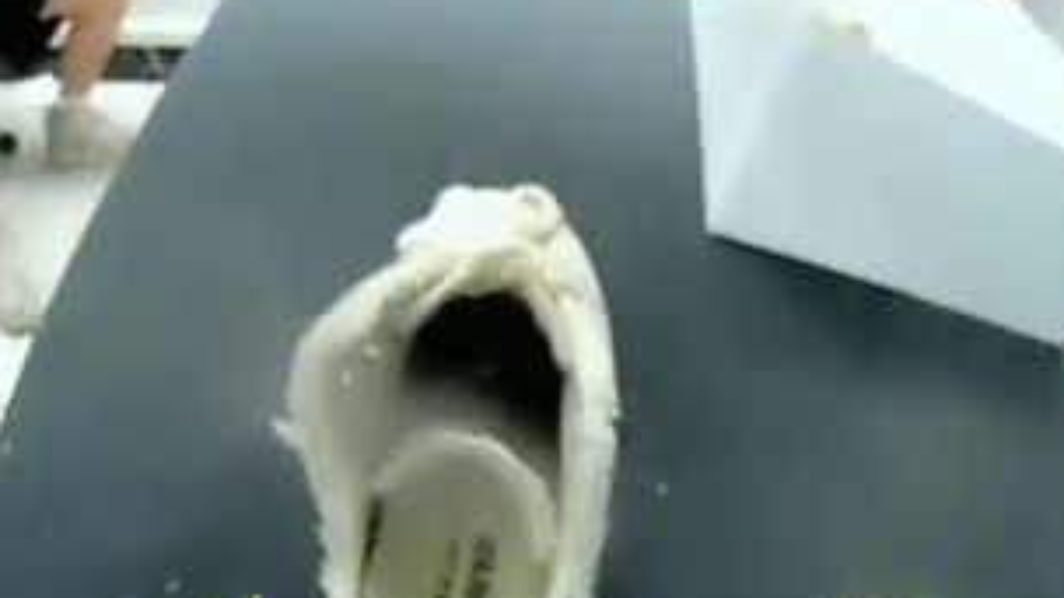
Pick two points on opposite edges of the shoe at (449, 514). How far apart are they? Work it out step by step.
Actual size ≈ 7.9 cm
Edges: (316, 514), (607, 514)
Size in pixels = 607 - 316 = 291 px
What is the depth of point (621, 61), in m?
0.536
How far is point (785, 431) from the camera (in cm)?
34.5
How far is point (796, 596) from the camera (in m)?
0.290
